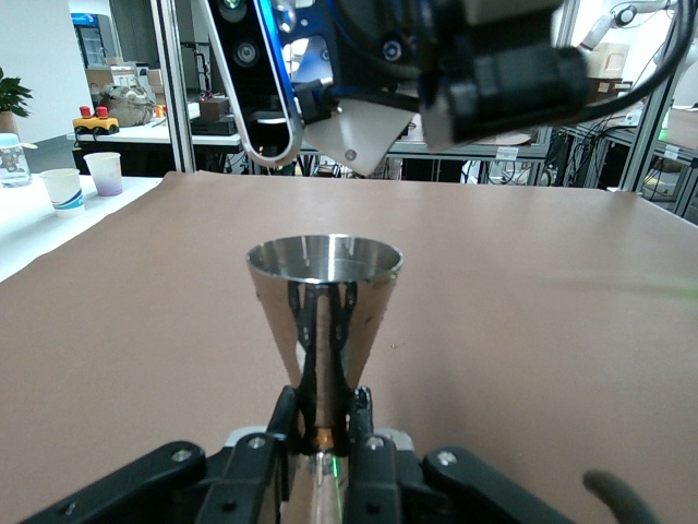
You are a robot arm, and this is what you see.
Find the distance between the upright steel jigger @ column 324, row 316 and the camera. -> Approx. 112mm.
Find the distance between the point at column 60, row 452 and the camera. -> Approx. 340mm.
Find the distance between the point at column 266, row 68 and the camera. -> Approx. 189mm.
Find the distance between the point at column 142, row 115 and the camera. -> Approx. 1899mm.
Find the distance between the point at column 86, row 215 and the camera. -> Approx. 841mm.
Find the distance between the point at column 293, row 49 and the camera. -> Approx. 190mm.
